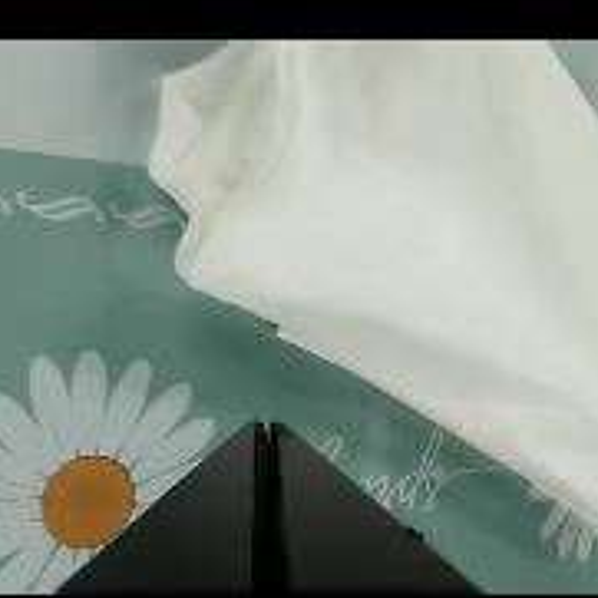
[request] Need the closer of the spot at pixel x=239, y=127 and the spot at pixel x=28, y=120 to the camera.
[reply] The spot at pixel x=28, y=120.
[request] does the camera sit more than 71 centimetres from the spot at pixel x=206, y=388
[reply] No.
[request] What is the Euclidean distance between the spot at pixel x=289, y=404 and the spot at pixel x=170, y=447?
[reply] 5.8 centimetres.
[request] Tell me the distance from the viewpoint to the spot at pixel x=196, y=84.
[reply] 31.5 centimetres.
